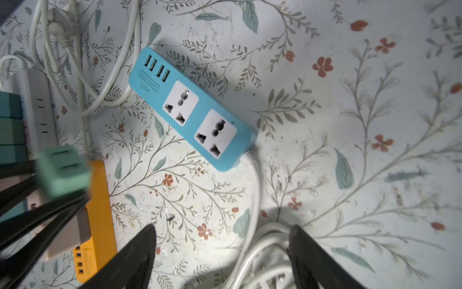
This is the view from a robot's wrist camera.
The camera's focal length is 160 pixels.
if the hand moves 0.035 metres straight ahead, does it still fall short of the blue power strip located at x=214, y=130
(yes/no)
yes
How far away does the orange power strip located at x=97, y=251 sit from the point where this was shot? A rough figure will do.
0.23 metres
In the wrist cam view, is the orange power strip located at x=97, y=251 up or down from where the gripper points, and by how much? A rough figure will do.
down 0.14 metres
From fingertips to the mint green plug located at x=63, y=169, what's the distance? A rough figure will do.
0.13 metres
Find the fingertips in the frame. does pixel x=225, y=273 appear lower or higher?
lower
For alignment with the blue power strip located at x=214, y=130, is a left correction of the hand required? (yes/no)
yes
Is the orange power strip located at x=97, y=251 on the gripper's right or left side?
left
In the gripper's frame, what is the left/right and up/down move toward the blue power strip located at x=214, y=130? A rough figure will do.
left 0.01 metres and up 0.03 metres
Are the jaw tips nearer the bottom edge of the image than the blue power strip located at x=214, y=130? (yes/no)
yes
